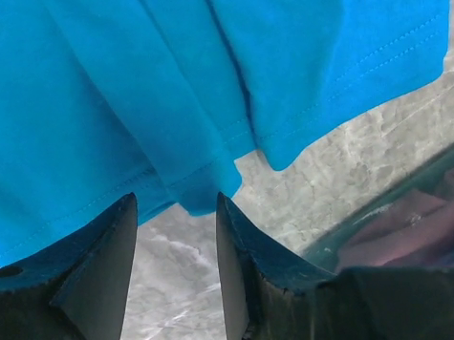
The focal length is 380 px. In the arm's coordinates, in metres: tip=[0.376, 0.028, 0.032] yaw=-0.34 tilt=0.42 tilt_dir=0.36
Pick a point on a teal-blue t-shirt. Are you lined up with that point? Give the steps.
Teal-blue t-shirt: at (64, 72)
Going straight down, the gripper lands at: (167, 187)
Gap right in the image ≈ -0.032 m
Gap up in the image ≈ 0.051 m
Image right, in the arm's axes = (cos(yaw), sin(yaw)) = (cos(-0.34), sin(-0.34)) = (0.943, -0.333)
Image up, in the arm's axes = (-sin(yaw), cos(yaw)) = (0.333, 0.943)
Move = gap right · image right + gap up · image up = -0.032 · (0.943, -0.333) + 0.051 · (0.333, 0.943) = (-0.013, 0.059) m
Target = tip + move = (0.376, 0.028) + (-0.013, 0.059) = (0.363, 0.087) m
Distance to move = √((-0.013)² + 0.059²) = 0.060 m
Lined up (within 0.02 m)? 0.060 ≥ 0.02, so no
